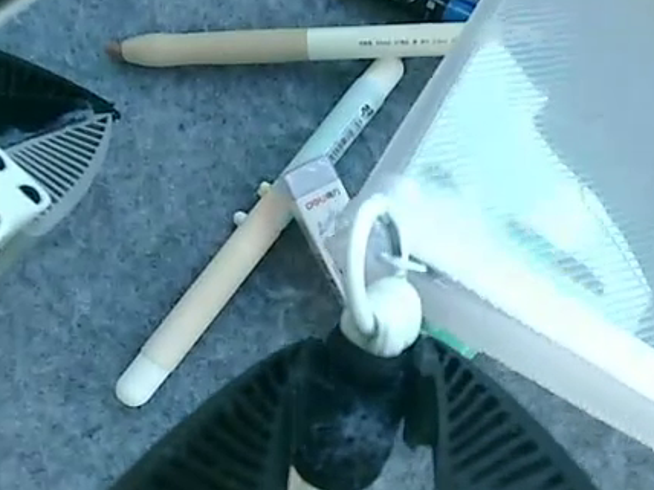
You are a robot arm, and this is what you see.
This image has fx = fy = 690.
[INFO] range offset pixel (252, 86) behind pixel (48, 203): 0.050 m.
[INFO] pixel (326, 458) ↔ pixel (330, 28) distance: 0.162 m.
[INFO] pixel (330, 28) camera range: 0.236 m.
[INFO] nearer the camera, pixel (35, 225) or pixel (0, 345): Pixel (35, 225).
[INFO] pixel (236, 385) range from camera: 0.114 m.
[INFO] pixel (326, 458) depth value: 0.117 m.
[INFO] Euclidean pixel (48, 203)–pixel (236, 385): 0.107 m.
